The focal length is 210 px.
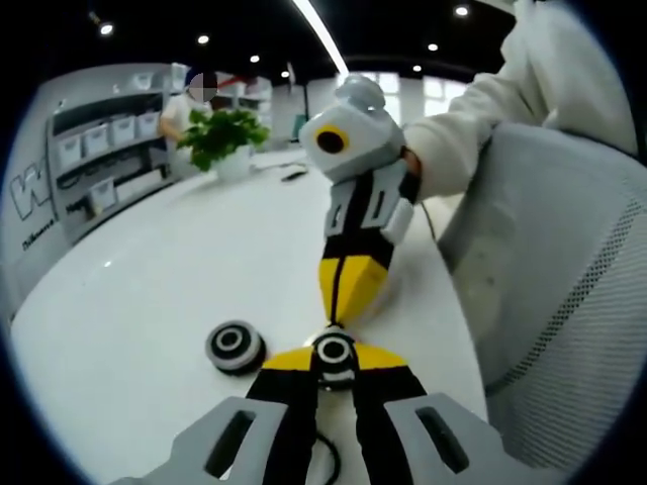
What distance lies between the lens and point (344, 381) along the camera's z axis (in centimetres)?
11.0

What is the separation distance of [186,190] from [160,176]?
1934 millimetres

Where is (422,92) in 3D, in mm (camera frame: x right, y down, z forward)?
(2150, -3607, 3678)

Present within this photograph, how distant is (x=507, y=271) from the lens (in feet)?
0.525

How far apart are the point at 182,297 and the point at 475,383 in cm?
28.4

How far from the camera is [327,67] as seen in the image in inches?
150.02

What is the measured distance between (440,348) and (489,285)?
3.98 inches

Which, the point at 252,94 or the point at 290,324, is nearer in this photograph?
the point at 290,324

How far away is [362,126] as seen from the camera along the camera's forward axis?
13.8 centimetres

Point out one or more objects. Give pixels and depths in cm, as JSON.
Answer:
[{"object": "wheel", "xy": [334, 351], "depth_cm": 12.7}]

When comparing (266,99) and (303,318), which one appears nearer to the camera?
(303,318)

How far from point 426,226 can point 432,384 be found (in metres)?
0.250

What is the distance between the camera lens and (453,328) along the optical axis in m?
0.149

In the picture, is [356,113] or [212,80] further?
[212,80]

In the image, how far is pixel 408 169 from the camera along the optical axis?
152 mm

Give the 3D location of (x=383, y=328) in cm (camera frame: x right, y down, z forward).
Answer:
(4.3, 6.4, 15.9)

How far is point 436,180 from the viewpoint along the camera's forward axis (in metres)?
0.206

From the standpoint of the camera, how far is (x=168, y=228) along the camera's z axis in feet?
1.235
